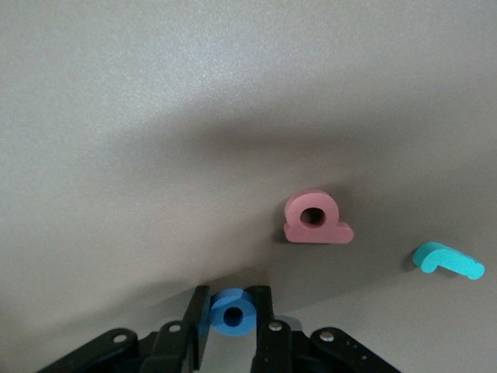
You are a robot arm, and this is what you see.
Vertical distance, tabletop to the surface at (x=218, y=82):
0 mm
